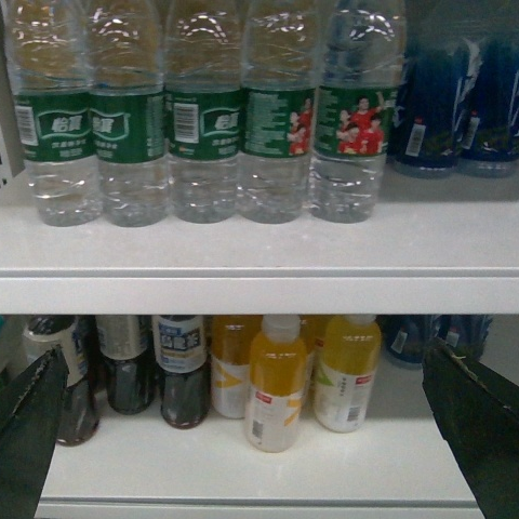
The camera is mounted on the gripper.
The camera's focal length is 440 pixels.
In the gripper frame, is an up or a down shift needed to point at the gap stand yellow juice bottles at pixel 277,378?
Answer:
down
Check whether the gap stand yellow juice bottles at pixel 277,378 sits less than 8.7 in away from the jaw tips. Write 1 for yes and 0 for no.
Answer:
0
